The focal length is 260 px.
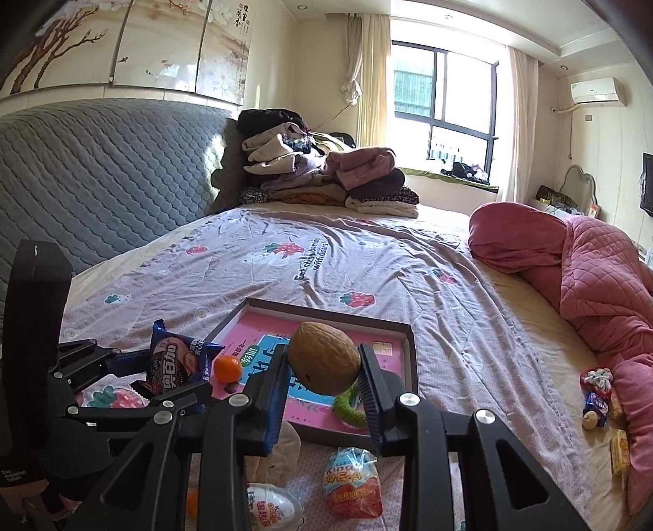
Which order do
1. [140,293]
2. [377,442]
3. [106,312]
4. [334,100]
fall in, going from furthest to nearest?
1. [334,100]
2. [140,293]
3. [106,312]
4. [377,442]

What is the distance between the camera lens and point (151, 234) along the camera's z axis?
797 millimetres

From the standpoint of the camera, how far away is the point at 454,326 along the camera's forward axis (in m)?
0.45

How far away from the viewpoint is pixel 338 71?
2260 millimetres

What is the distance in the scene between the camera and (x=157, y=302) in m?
0.45

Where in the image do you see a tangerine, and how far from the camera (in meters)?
(227, 367), 0.297 meters

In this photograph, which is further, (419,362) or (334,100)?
(334,100)

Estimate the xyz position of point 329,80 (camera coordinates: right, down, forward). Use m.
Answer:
(0.040, -2.063, 2.321)

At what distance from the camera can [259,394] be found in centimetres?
7.6

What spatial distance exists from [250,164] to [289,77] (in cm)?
175.9

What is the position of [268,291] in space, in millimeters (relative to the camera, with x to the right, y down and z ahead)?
(-124, 54, 535)

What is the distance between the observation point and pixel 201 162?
41.77 inches

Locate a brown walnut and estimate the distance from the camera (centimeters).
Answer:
(323,357), 9.7 centimeters

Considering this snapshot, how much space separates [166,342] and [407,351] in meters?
0.34

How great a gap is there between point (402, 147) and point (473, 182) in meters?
1.07

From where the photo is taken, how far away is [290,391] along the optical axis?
0.30 metres

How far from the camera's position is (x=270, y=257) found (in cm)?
67.3

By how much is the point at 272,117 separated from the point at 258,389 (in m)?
1.58

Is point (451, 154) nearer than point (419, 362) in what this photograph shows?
No
